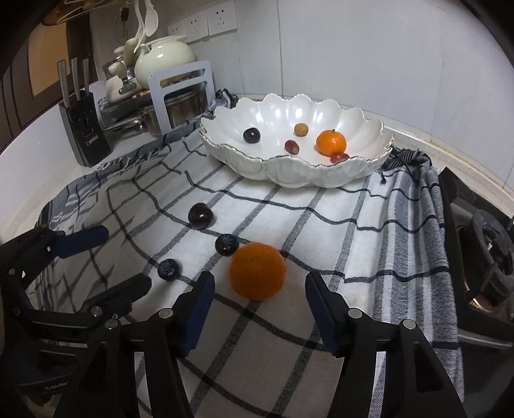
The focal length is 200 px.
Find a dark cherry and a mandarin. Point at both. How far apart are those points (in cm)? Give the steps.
Dark cherry: at (201, 215), depth ≈ 19.6 cm
Mandarin: at (258, 271), depth ≈ 13.5 cm
Offset across the image ≈ 7.1 cm
Depth offset = 19.6 − 13.5 = 6.1 cm
Straight-line distance = √(offset across the image² + depth offset²) = √(7.1² + 6.1²) = 9.4 cm
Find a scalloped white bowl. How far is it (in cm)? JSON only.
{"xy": [350, 119], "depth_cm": 30.5}
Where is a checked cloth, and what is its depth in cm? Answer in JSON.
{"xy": [321, 231], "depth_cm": 19.1}
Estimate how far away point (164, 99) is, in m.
0.337
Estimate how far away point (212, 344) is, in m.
0.127
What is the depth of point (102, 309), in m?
0.078
